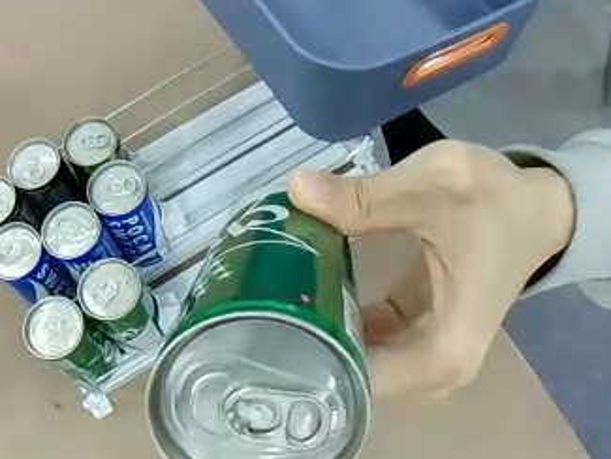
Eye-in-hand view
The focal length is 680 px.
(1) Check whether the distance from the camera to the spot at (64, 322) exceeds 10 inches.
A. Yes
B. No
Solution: A.
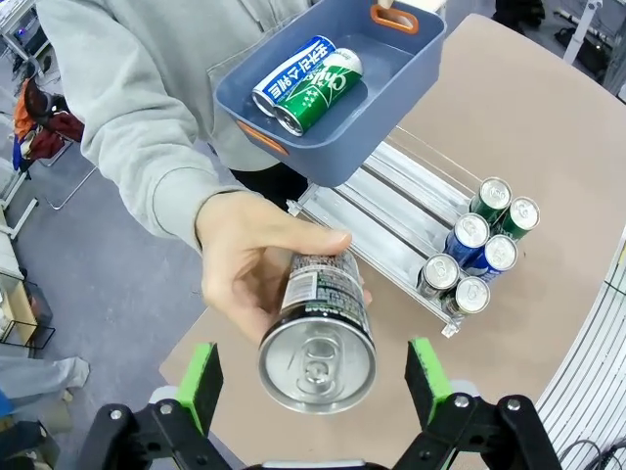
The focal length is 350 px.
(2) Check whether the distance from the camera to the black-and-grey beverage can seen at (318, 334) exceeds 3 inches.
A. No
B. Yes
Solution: B.
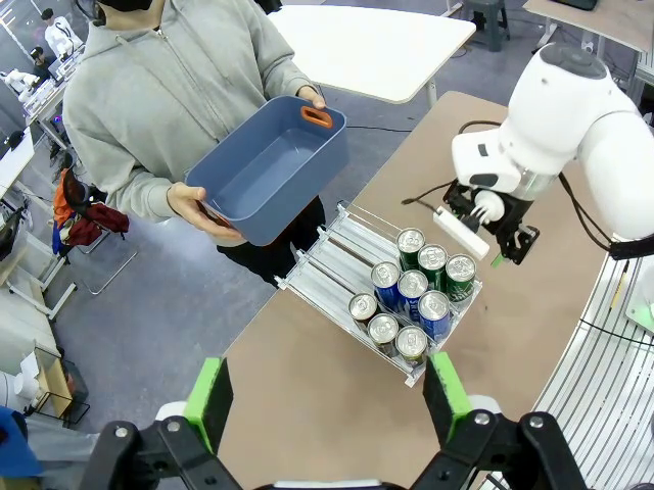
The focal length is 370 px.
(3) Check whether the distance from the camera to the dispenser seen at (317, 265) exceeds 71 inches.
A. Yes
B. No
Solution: B.
